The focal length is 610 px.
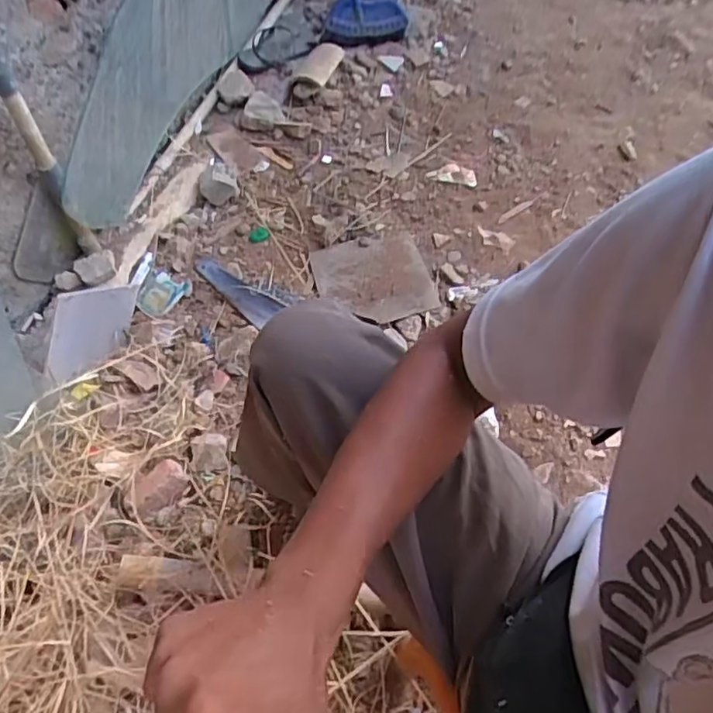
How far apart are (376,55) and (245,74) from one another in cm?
38.5

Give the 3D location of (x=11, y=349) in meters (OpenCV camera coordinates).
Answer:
(-0.500, -0.010, 0.880)

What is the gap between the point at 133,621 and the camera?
77.1 centimetres

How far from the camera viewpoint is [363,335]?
0.513m

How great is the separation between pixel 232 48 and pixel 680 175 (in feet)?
5.261

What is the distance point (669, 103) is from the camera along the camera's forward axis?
1.540m

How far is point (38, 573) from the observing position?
2.585ft

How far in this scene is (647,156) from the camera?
57.00 inches

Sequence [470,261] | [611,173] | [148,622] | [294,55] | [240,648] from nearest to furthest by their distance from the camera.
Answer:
[240,648], [148,622], [470,261], [611,173], [294,55]

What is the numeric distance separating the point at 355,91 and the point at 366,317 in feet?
2.455

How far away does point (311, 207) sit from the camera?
1279mm

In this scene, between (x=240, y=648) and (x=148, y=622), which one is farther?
(x=148, y=622)

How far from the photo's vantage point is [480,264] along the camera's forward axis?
1.216 metres

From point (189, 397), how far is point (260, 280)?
0.290m

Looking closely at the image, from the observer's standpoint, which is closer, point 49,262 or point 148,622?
point 148,622

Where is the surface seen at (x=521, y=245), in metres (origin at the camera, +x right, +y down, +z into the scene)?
(0.341, -0.229, 1.252)

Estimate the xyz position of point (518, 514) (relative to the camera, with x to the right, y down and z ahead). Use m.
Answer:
(0.138, 0.134, 0.518)

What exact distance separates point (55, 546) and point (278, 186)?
2.761 ft

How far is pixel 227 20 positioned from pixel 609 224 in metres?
1.534

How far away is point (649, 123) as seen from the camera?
150.7 centimetres

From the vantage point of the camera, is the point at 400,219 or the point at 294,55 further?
the point at 294,55

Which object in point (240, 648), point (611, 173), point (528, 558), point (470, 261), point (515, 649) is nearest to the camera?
point (240, 648)

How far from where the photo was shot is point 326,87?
152.2 cm
